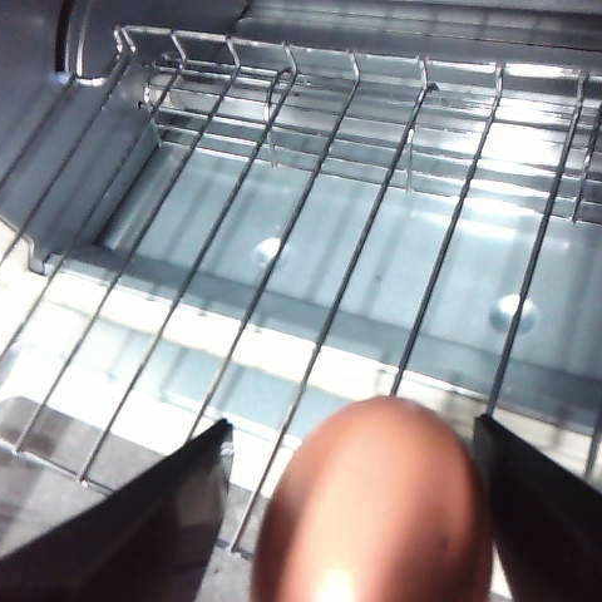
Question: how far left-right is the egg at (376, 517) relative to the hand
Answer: 0.3 cm right

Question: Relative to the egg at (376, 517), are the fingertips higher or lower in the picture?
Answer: higher

